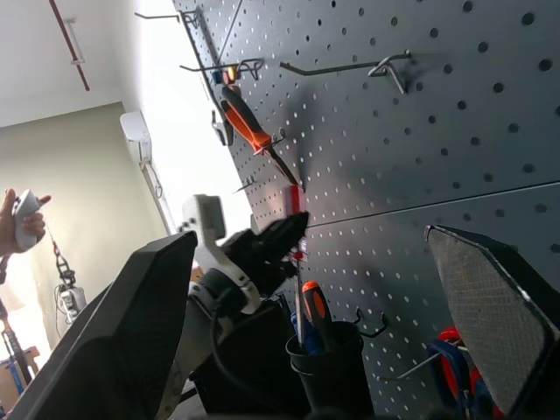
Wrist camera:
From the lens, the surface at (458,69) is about 20.4 cm away.
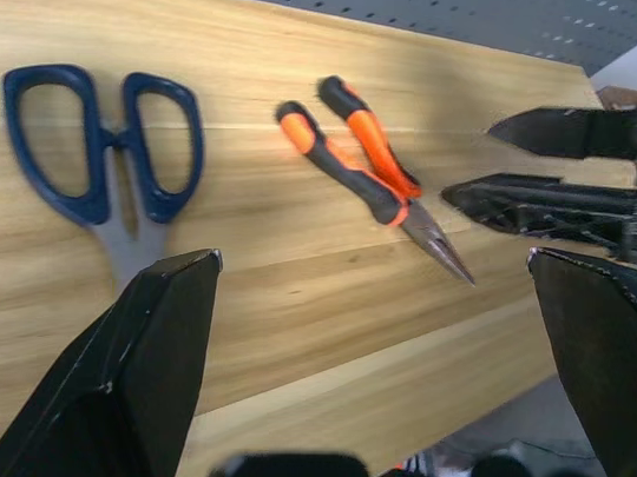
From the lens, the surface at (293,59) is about 29.5 cm away.
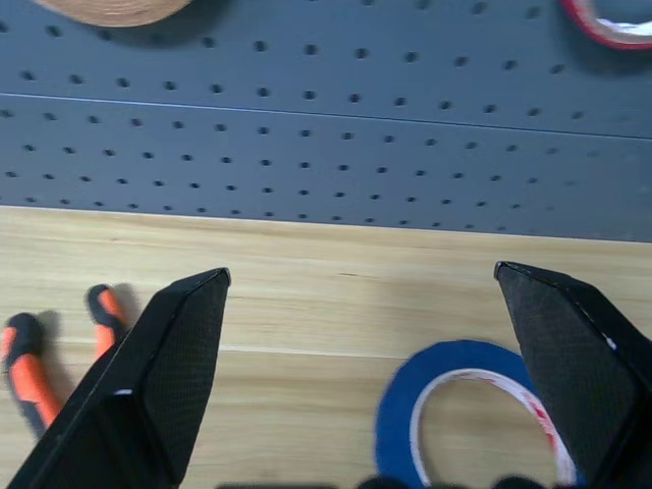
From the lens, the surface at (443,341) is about 24.2 cm away.
